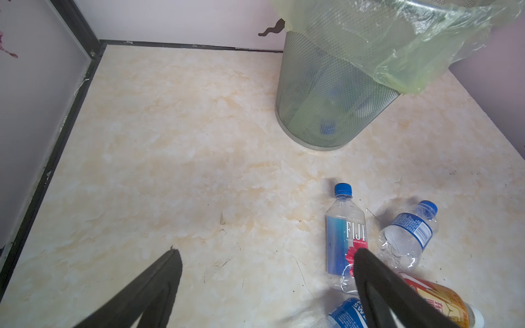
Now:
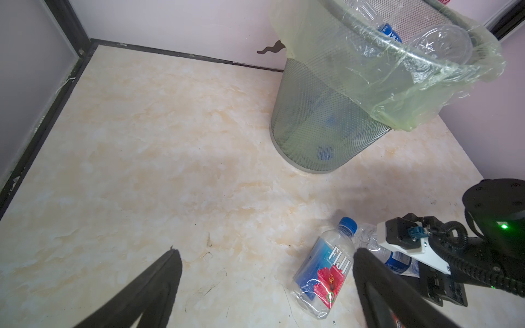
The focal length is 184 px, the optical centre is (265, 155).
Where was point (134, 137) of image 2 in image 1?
[146, 128]
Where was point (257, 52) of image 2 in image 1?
[259, 34]
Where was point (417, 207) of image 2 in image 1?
[435, 178]
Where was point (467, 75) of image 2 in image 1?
[477, 18]
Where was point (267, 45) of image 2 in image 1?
[268, 26]
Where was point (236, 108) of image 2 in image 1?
[240, 93]
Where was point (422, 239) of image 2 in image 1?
moved
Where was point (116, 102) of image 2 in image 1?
[127, 97]
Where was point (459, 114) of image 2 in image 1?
[482, 79]
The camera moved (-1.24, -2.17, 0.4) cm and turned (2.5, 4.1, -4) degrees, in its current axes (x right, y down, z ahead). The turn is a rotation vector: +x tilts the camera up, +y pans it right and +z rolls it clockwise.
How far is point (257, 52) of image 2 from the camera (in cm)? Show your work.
Same point in image 1: (259, 34)
Lens distortion: small, but non-square pixels can throw off triangulation
Estimated depth ≈ 57.0 cm
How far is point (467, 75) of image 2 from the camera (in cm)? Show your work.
Same point in image 1: (477, 18)
Lens distortion: small, but non-square pixels can throw off triangulation
Estimated depth ≈ 18.5 cm
